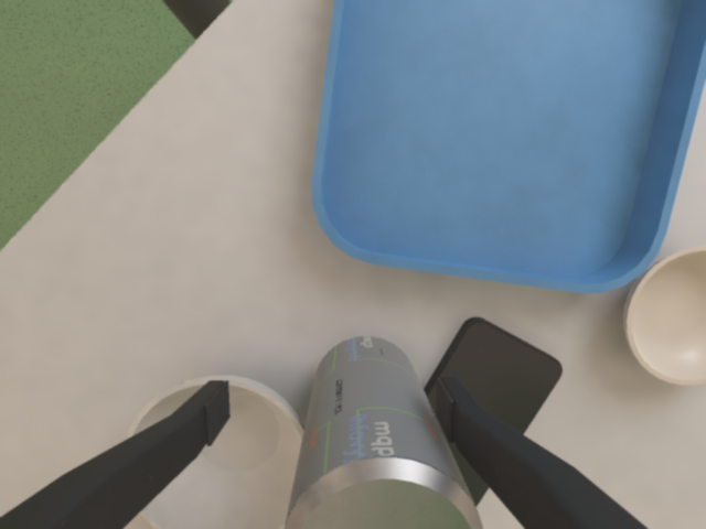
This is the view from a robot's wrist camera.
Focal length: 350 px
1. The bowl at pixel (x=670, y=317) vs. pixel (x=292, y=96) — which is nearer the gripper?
pixel (x=292, y=96)
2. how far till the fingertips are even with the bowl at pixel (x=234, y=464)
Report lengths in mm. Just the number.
75
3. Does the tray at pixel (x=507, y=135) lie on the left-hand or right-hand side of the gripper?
right
